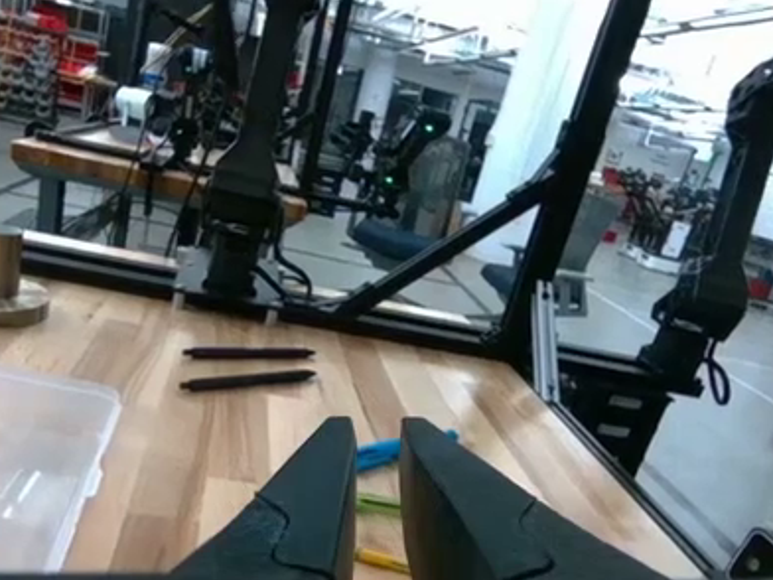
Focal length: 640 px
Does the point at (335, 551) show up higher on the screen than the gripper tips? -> No.
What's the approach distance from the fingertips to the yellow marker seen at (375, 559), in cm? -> Around 22.1 cm forward.
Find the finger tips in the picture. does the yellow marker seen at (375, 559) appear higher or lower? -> In the picture, the yellow marker seen at (375, 559) appears lower than the finger tips.
